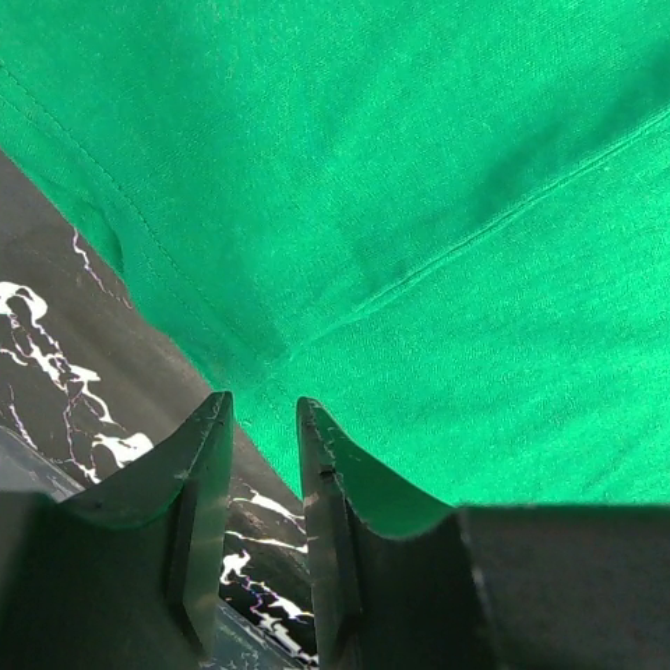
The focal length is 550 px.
1. Where does the green cloth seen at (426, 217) sit laterally compared with the fingertips? (in cm) Answer in a sentence.
I'd say 4.5cm to the right.
2. How far must I push the gripper forward so the fingertips line up with the green cloth? (in cm) Tell me briefly.
Around 4.4cm forward.
